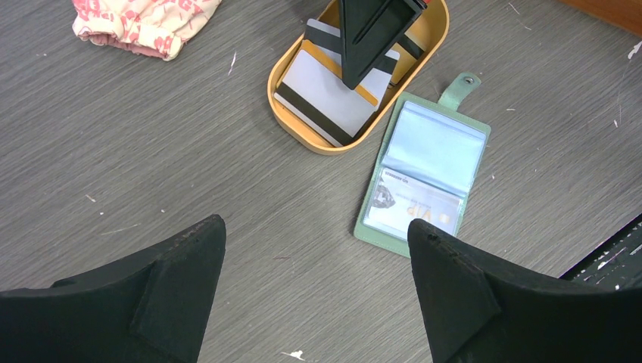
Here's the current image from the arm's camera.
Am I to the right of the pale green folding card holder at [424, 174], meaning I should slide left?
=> no
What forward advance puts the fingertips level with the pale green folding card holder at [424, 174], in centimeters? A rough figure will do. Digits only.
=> 13
